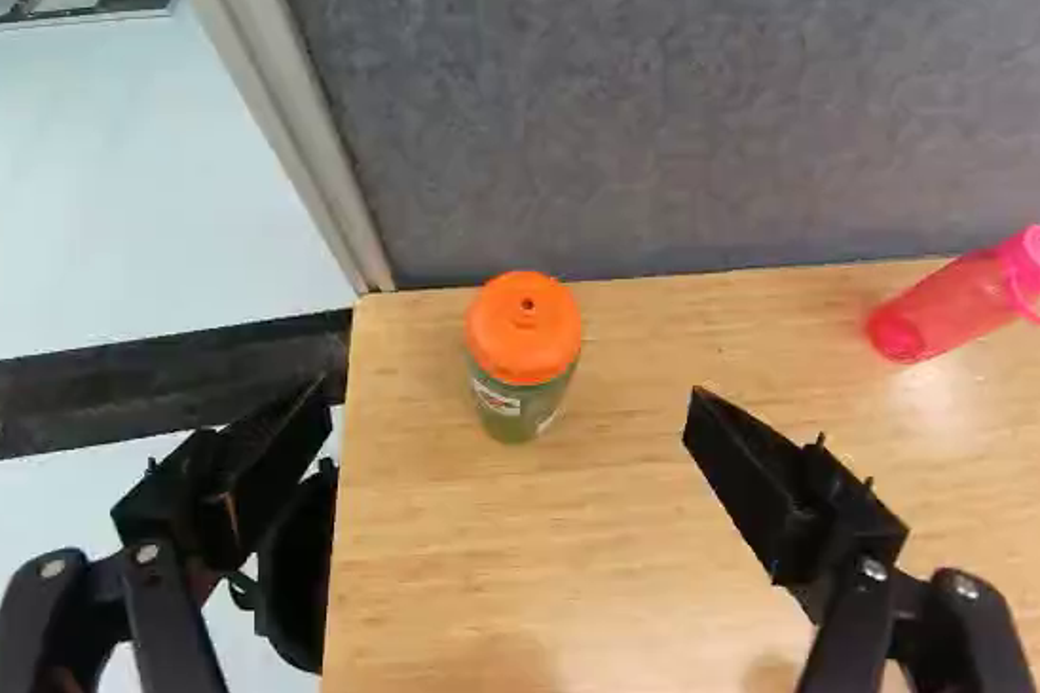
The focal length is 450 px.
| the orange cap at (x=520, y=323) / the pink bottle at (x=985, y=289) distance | 16 inches |
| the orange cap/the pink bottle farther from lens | the pink bottle |
